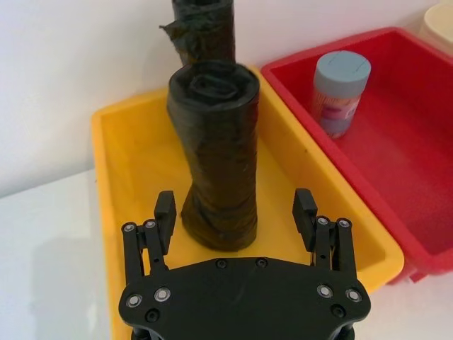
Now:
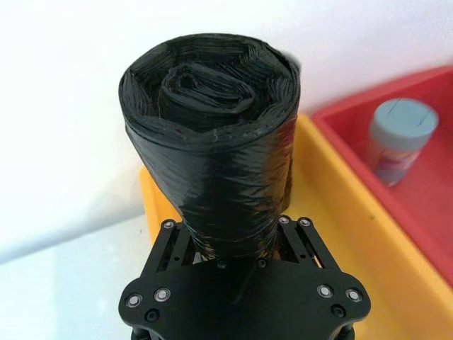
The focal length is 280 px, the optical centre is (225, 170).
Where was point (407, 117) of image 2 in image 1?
[345, 65]
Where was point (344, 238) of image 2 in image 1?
[289, 183]
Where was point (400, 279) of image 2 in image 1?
[330, 206]
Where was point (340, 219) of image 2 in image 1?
[285, 165]
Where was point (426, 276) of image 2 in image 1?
[347, 195]
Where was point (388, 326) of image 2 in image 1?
hidden
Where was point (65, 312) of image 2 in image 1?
[13, 257]
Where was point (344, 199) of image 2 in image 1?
[286, 141]
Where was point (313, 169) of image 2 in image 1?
[262, 120]
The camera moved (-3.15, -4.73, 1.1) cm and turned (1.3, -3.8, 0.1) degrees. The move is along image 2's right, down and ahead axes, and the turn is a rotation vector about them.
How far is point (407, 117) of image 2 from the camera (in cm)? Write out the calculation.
Match in image 1: (345, 65)
Lens distortion: small
Without the rotation = (345, 65) rotated by (-1.3, 3.8, -0.1) degrees = (366, 69)
Disparity in y = 69 - 117 = -48 px
Pixels from centre = 69 - 170 = -101 px
Depth = (focal length * move down - pixels from centre * move ahead) / disparity = (280 * (-4.73) - (-101) * 1.1) / (-48) = (-1324.4 - (-111.1)) / (-48) = -1213.3 / (-48) = 25.3 cm
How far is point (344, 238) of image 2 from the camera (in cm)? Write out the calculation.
Match in image 1: (289, 183)
Lens distortion: small
Without the rotation = (289, 183) rotated by (-1.3, 3.8, -0.1) degrees = (309, 190)
Disparity in y = 190 - 238 = -48 px
Pixels from centre = 190 - 170 = 20 px
Depth = (focal length * move down - pixels from centre * move ahead) / disparity = (280 * (-4.73) - 20 * 1.1) / (-48) = (-1324.4 - 22) / (-48) = -1346.4 / (-48) = 28.1 cm
